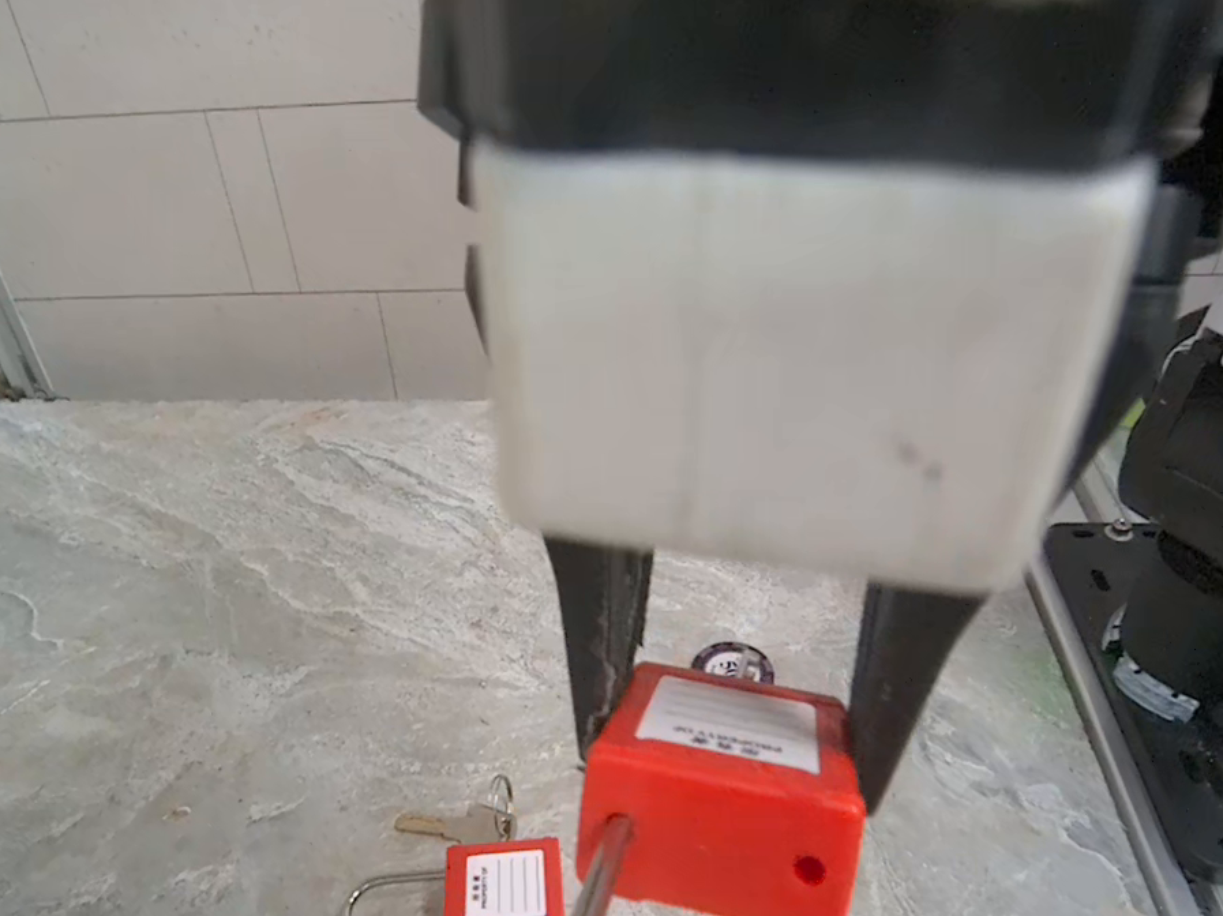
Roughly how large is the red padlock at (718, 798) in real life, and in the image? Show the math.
True size ≈ 3.7 cm
Edges: (586, 773), (864, 826)
Size in the image = √((864 − 586)² + (826 − 773)²) = 283 px
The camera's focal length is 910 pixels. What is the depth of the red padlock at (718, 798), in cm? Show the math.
Depth = focal length × true size ÷ size in the image = 910 × 3.7 ÷ 283 = 11.9 cm
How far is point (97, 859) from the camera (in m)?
0.399
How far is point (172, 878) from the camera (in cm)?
39.0
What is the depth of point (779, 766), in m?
0.126
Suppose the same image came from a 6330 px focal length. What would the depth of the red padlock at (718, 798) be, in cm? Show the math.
Depth = focal length × true size ÷ size in the image = 6330 × 3.7 ÷ 283 = 82.8 cm
